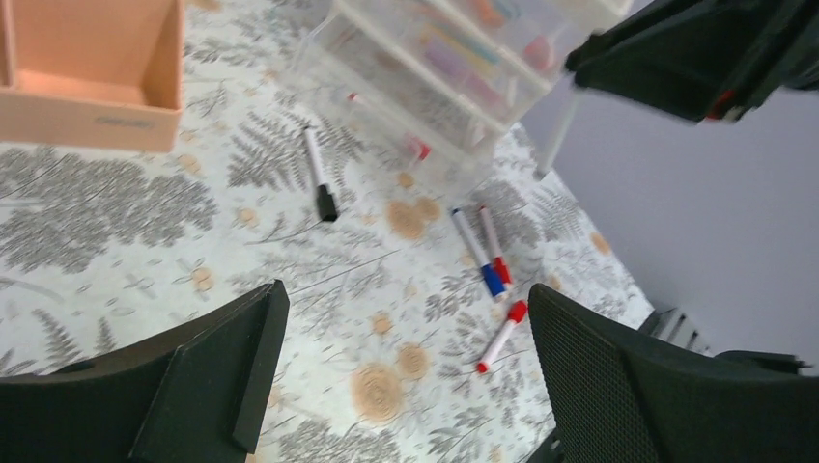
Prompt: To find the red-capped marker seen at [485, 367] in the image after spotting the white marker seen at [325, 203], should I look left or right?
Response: right

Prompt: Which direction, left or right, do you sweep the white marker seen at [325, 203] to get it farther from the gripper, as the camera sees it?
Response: left

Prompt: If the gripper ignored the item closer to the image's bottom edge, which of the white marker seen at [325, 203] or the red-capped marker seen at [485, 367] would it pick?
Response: the white marker

